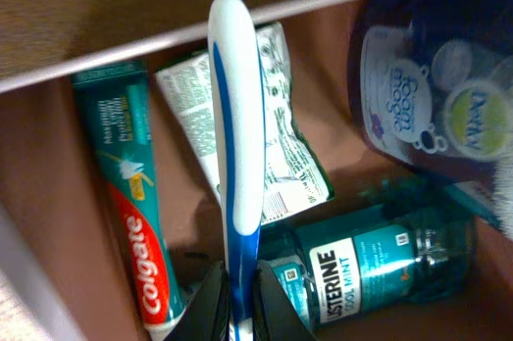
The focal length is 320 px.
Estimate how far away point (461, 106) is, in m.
0.096
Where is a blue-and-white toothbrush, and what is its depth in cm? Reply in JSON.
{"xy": [233, 50], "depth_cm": 6.0}
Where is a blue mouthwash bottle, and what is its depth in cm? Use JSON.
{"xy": [373, 258], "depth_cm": 17.4}
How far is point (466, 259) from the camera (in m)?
0.185
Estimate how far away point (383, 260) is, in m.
0.175
